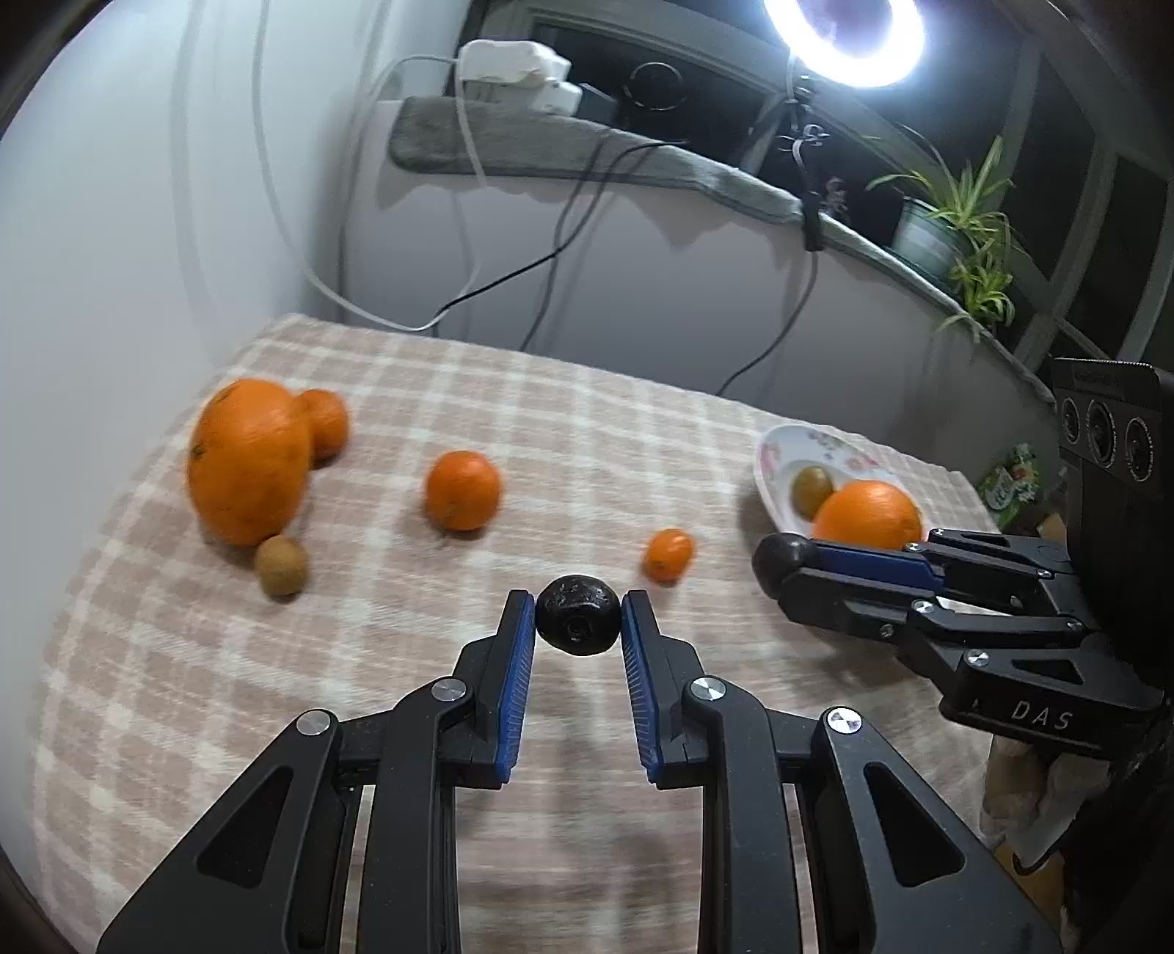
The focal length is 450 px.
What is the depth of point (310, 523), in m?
0.189
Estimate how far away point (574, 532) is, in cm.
23.0
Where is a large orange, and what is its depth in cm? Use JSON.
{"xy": [250, 452], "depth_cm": 14.1}
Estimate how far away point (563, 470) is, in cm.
26.1
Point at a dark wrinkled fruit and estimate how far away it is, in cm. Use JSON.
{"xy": [577, 621], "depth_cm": 12.1}
